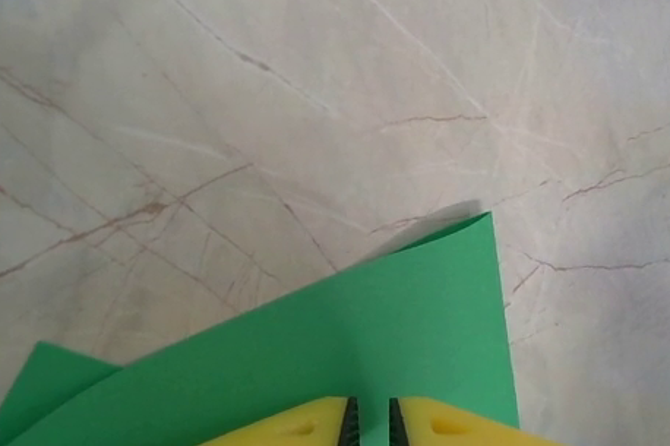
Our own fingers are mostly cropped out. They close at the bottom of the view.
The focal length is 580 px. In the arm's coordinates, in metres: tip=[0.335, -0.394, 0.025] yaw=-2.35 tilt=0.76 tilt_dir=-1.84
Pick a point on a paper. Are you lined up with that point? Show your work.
Paper: pixel (347, 338)
Spot straight below the gripper: (358, 416)
Error right in the image ≈ -0.002 m
Error up in the image ≈ 0.013 m
Image right, in the arm's axes = (cos(yaw), sin(yaw)) = (cos(-2.35), sin(-2.35)) = (-0.703, -0.711)
Image up, in the arm's axes = (-sin(yaw), cos(yaw)) = (0.711, -0.703)
Move = error right × image right + error up × image up = -0.002 × (-0.703, -0.711) + 0.013 × (0.711, -0.703) = (0.011, -0.008) m
Target = tip + move = (0.335, -0.394) + (0.011, -0.008) = (0.346, -0.402) m
Length of the move = √(0.011² + (-0.008)²) = 0.014 m
Lined up (within 0.02 m)? 0.014 < 0.02, so yes
